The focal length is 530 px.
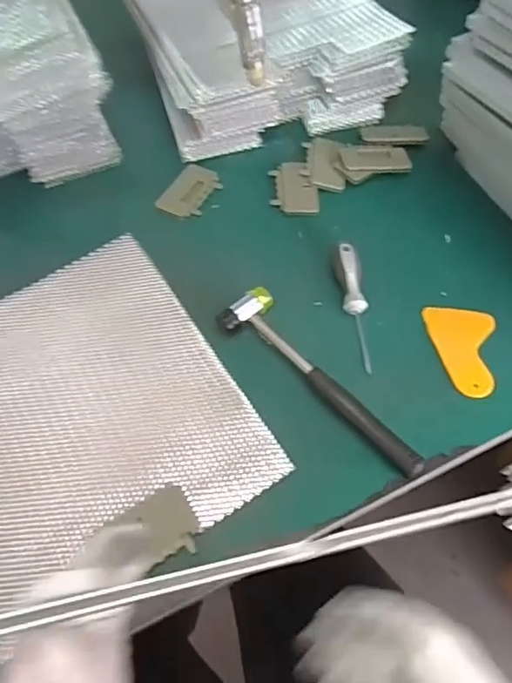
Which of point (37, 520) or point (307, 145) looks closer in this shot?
point (37, 520)

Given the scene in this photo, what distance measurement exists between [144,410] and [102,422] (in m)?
0.04

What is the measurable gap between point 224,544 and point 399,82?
2.016 ft

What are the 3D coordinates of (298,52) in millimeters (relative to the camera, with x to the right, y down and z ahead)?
(51, -350, 645)

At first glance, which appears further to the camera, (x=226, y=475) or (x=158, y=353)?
(x=158, y=353)

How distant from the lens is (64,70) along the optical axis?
471mm

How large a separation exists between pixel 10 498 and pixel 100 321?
191 millimetres

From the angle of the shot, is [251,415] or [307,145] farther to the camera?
[307,145]

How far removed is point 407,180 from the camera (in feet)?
2.21

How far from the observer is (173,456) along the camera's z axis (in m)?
0.49

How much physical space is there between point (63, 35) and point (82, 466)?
385 millimetres

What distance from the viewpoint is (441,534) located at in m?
1.15

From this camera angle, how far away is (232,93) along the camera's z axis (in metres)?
0.62

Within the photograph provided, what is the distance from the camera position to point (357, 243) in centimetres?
69.6

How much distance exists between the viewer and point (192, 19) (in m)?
0.67

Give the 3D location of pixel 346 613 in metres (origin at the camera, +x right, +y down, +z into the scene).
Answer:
(0.067, 0.201, 0.392)

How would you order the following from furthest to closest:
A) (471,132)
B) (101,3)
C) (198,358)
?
(101,3) > (471,132) > (198,358)

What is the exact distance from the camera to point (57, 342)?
1.791ft

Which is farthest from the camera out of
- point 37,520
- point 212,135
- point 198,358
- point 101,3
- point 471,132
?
point 101,3

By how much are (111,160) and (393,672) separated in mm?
621

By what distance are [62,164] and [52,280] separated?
167 mm

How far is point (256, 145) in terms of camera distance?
702 mm

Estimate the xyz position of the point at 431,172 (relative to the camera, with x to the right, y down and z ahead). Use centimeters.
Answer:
(22.3, -21.5, 67.5)
